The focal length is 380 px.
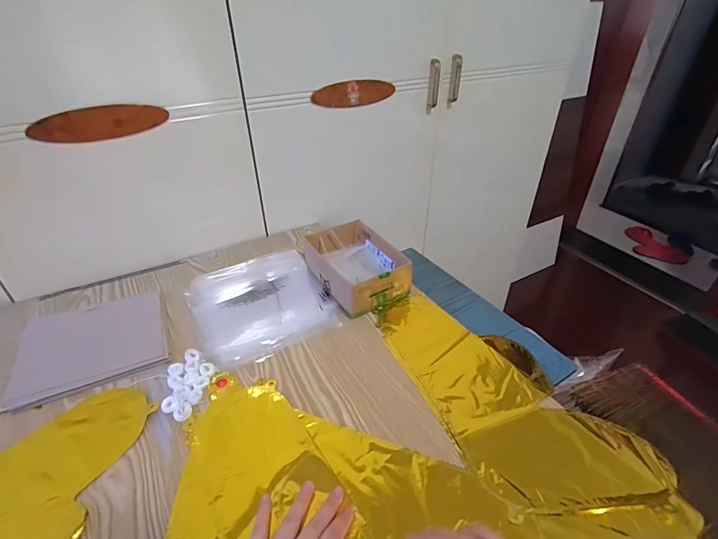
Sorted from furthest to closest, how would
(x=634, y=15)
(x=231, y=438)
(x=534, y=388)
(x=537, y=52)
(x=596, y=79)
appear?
(x=596, y=79), (x=634, y=15), (x=537, y=52), (x=534, y=388), (x=231, y=438)

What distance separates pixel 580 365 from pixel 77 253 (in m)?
1.131

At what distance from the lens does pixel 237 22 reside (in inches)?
25.56

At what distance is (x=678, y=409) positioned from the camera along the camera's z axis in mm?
775

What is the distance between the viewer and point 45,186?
0.630 metres

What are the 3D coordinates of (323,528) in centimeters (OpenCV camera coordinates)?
(-3.4, 24.9, 36.5)

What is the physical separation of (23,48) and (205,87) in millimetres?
250

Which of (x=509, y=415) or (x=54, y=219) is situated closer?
(x=509, y=415)

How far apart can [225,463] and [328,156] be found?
2.240 ft

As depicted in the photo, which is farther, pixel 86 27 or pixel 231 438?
pixel 86 27

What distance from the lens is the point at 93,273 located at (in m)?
0.728

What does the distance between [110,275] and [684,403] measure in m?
1.209

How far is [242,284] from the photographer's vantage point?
72.1 cm

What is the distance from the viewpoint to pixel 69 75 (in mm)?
600

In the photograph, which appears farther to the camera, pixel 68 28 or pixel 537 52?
pixel 537 52

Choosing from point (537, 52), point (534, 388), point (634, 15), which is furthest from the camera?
point (634, 15)

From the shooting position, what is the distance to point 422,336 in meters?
0.606

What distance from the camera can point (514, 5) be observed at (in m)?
1.185

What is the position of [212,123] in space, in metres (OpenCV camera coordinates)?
(-0.276, -0.275, 0.718)

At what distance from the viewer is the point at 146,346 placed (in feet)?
2.016

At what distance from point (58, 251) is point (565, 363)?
877mm

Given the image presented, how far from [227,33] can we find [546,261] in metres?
2.197

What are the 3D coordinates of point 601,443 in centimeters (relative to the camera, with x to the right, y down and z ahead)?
(29.5, 21.1, 46.3)
